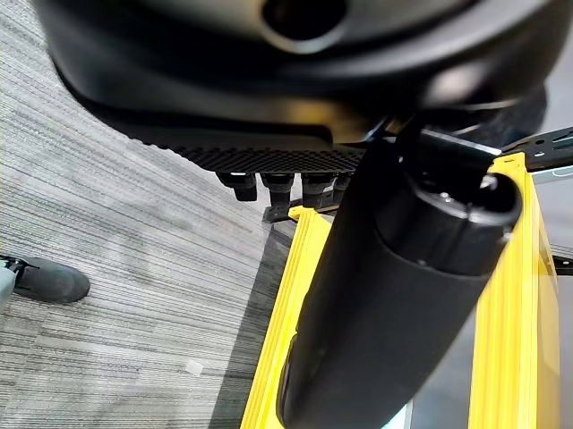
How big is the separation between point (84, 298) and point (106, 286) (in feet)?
0.125

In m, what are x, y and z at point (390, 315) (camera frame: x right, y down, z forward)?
(0.025, 0.025, 0.074)

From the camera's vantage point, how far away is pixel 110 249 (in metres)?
0.531

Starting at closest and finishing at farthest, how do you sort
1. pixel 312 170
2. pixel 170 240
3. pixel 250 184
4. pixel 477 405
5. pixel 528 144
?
pixel 312 170 < pixel 250 184 < pixel 477 405 < pixel 528 144 < pixel 170 240

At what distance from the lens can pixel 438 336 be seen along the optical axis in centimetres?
7.4

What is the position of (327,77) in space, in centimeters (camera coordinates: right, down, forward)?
(0.5, -2.7, 4.9)

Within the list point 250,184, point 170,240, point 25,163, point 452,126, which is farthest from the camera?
point 170,240

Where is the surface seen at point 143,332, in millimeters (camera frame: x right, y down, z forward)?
(-320, 220, 556)

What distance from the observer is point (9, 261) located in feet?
1.367

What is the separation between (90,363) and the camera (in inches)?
19.52

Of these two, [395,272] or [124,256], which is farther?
[124,256]

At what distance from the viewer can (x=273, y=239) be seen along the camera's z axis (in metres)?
0.782

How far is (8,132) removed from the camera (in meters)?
0.445

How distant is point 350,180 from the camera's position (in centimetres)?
7.5

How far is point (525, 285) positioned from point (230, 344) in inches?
23.85

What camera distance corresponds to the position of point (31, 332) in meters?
0.446

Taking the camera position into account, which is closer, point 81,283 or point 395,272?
point 395,272

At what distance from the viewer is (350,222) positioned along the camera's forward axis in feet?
0.238

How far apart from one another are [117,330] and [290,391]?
0.567m

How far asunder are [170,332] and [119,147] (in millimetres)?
405

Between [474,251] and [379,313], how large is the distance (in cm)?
2.9

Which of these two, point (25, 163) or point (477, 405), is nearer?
point (477, 405)
